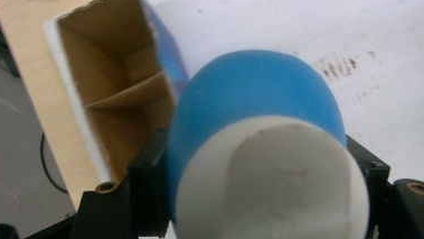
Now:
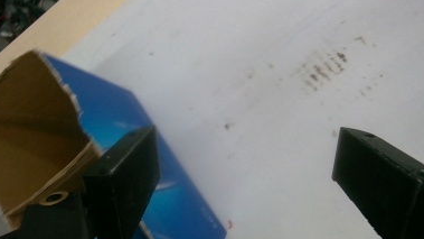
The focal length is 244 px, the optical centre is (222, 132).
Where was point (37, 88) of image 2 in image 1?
[116, 15]
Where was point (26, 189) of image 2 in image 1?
[93, 92]
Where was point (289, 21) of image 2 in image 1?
[321, 21]
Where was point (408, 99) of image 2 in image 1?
[390, 111]
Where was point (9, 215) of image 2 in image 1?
[88, 107]
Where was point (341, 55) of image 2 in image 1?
[353, 62]
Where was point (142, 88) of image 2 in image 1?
[185, 38]
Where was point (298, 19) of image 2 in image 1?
[329, 21]
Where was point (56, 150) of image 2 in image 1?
[109, 70]
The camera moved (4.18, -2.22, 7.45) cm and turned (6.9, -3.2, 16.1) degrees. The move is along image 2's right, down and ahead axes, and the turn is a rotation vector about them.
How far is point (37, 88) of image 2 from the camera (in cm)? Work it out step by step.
In image 1: (116, 15)
Lens distortion: small
With the camera's turn undone = (116, 15) rotated by (-6.9, 3.2, -16.1) degrees = (113, 81)
Disparity in x = 113 - 37 = 76 px
Pixels from centre = 113 - 222 = -109 px
Depth = (focal length * move right - pixels from centre * move ahead) / disparity = (244 * 4.18 - (-109) * 7.45) / 76 = (1019.92 - (-812.05)) / 76 = 1831.97 / 76 = 24.1 cm
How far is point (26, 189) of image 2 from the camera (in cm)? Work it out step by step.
In image 1: (93, 92)
Lens distortion: small
With the camera's turn undone = (93, 92) rotated by (-6.9, 3.2, -16.1) degrees = (108, 156)
Disparity in x = 108 - 26 = 82 px
Pixels from centre = 108 - 222 = -114 px
Depth = (focal length * move right - pixels from centre * move ahead) / disparity = (244 * 4.18 - (-114) * 7.45) / 82 = (1019.92 - (-849.3)) / 82 = 1869.22 / 82 = 22.8 cm
